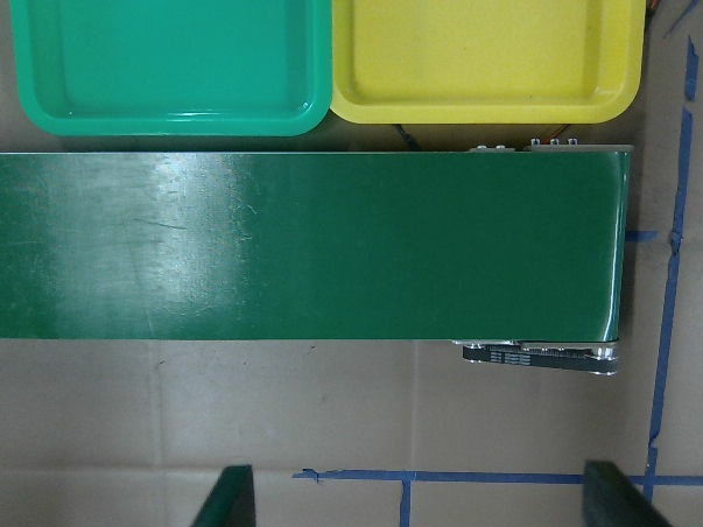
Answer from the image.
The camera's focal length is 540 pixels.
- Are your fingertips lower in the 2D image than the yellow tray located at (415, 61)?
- yes
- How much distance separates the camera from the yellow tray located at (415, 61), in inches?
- 18.3 inches
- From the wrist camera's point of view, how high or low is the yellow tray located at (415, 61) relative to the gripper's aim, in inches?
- 8.6 inches up
